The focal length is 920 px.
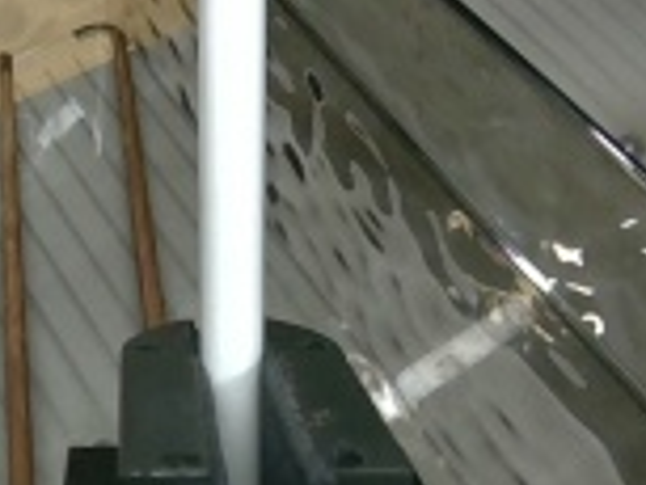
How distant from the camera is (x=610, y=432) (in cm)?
18.2

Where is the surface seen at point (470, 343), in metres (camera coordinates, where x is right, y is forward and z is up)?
(0.031, 0.207, -0.022)

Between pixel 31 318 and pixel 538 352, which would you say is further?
pixel 31 318

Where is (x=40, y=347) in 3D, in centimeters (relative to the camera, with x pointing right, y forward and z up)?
(-7.4, 23.1, -2.7)

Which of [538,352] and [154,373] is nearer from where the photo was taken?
[154,373]

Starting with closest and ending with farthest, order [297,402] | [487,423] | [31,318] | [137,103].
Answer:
[297,402], [487,423], [31,318], [137,103]

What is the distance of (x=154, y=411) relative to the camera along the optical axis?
0.087m

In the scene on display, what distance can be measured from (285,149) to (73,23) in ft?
0.306

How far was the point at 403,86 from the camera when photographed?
24.1cm

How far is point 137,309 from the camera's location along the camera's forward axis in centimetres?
24.1

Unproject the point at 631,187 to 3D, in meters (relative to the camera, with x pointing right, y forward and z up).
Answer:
(0.060, 0.201, 0.010)

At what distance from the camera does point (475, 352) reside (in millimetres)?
207

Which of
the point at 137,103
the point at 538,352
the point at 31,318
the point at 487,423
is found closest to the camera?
the point at 538,352

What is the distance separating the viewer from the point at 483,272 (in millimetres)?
193

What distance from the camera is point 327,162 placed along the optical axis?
0.736 ft

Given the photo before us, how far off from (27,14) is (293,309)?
0.120 metres

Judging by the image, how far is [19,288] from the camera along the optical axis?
0.776 ft

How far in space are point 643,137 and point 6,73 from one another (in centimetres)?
19.4

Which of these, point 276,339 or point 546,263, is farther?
point 546,263

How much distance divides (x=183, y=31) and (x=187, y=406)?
192 millimetres

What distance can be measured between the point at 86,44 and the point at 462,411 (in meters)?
0.161

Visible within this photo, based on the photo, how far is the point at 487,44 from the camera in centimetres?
21.1

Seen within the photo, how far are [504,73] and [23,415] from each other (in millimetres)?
137
